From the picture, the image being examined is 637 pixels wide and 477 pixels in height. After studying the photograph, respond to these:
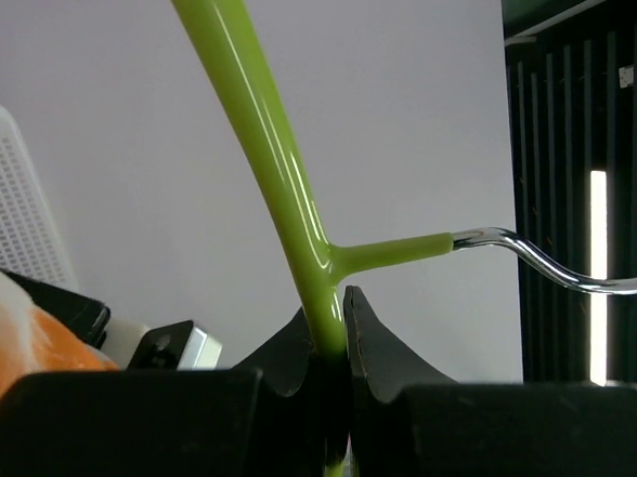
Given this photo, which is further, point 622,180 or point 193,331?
point 622,180

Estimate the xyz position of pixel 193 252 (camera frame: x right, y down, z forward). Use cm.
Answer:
(-22.8, 2.6, 77.9)

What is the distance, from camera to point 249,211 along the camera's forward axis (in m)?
0.774

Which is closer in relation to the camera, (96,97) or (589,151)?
(96,97)

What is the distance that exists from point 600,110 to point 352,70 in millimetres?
1770

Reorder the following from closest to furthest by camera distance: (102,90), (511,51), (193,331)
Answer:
(193,331) < (102,90) < (511,51)

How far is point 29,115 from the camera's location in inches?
28.07

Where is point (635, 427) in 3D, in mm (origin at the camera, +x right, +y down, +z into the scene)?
(23, 14, 30)

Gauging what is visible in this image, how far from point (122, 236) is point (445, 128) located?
619mm

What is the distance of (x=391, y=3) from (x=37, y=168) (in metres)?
0.672

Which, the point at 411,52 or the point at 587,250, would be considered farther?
the point at 587,250

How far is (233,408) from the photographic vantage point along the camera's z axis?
32 millimetres

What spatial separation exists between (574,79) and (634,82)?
0.394 meters

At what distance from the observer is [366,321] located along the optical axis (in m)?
0.102

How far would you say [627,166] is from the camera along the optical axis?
182.6 cm

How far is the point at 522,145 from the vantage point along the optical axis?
8.470 ft

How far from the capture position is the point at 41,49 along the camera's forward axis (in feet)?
2.285

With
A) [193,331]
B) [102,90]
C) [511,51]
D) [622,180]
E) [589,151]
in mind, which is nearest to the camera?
[193,331]

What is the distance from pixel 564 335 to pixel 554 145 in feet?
3.591

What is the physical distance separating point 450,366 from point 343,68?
0.621m

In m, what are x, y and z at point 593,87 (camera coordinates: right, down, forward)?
(1.307, -0.721, 1.945)

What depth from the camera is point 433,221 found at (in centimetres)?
80.6

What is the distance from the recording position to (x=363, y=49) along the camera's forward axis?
0.738 meters
